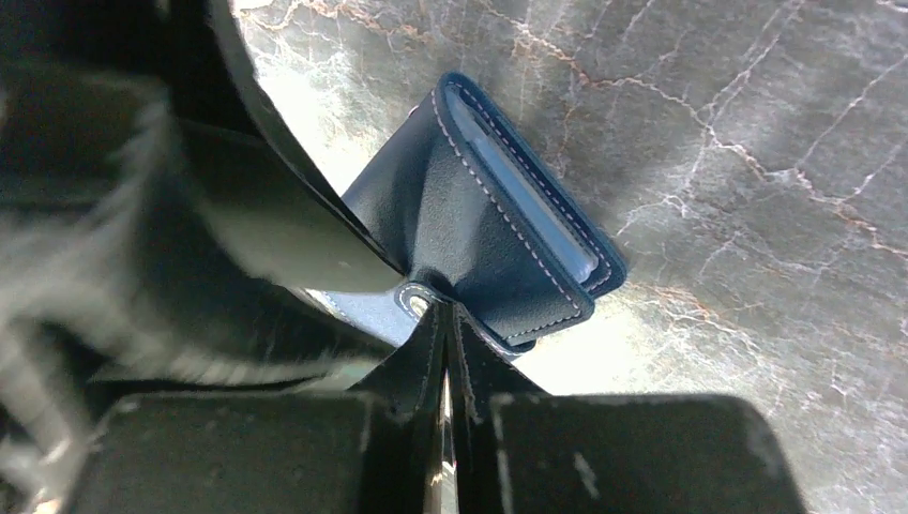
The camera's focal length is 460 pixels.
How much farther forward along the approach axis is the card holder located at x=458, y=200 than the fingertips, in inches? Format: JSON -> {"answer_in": 0.6}
